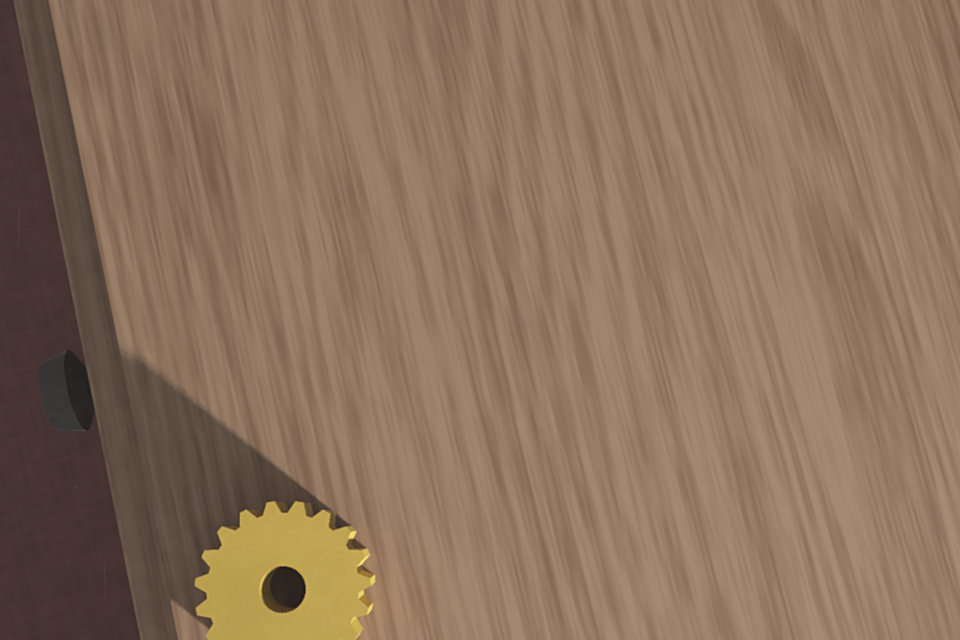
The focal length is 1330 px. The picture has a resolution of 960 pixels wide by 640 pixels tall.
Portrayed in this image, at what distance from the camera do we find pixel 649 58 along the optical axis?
0.390m

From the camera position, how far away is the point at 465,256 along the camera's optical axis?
38.0 cm

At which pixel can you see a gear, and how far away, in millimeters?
(299, 548), 346 millimeters

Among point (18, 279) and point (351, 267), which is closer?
point (351, 267)

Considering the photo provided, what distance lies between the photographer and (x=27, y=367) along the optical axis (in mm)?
652

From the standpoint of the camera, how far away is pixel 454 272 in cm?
38.0

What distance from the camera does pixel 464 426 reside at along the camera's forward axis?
373 mm

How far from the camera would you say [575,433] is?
37.4 centimetres

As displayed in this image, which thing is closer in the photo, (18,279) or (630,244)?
(630,244)

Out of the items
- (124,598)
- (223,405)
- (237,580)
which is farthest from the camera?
(124,598)

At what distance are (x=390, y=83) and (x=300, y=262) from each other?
0.193ft

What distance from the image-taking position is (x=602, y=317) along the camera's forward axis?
0.379 metres

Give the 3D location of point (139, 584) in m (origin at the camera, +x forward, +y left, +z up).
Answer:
(0.372, 0.095, -0.074)

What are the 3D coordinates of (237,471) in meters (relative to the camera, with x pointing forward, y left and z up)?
(0.370, 0.067, -0.042)

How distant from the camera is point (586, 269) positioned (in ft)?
1.249

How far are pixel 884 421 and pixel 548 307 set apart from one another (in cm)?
10.0

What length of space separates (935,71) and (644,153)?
0.295 ft

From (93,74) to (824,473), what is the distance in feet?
0.781
